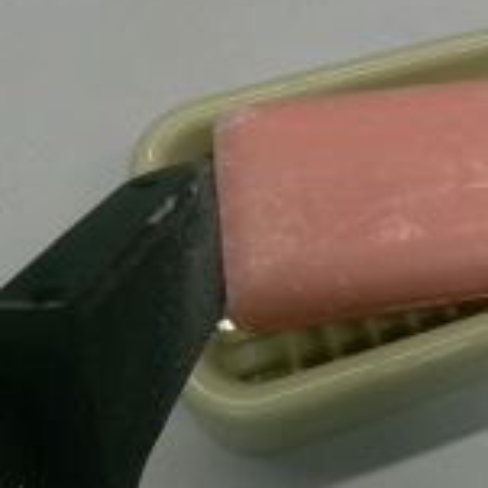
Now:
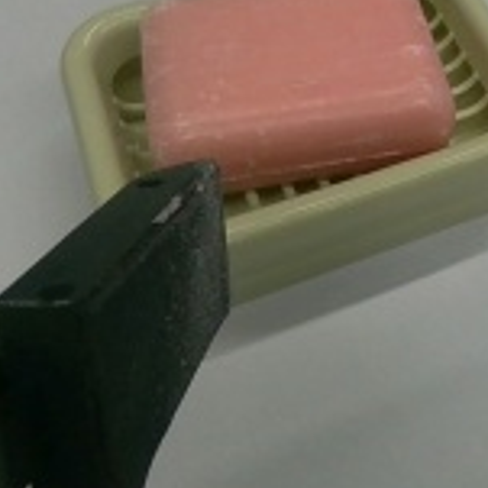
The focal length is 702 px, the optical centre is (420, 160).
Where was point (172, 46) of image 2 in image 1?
[249, 170]
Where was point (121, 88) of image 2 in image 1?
hidden
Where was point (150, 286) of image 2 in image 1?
on the gripper
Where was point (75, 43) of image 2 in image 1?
[146, 147]
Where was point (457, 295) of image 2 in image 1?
out of view
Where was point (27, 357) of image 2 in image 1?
on the gripper
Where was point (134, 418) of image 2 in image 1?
on the gripper
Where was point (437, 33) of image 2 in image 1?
out of view
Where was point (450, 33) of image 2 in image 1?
out of view
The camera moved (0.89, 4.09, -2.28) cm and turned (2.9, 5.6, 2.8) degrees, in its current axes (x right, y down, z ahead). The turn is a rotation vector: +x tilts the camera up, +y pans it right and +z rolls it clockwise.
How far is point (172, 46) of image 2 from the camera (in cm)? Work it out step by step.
Match in image 1: (249, 170)
Lens distortion: small
Corrected for the turn = (249, 170) rotated by (-2.9, -5.6, -2.8) degrees = (175, 217)
Disparity in y = 217 − 46 = 171 px
Pixels from centre = 217 − 160 = 57 px
Depth = (focal length × move down − pixels from centre × move ahead) ÷ disparity = (702 × 4.09 − 57 × (-2.28)) ÷ 171 = (2871.18 − (-129.96)) ÷ 171 = 3001.14 ÷ 171 = 17.6 cm
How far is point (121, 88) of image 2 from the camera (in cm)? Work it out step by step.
Match in image 1: hidden, so can't triangulate
Depth by eye ≈ 20.0 cm
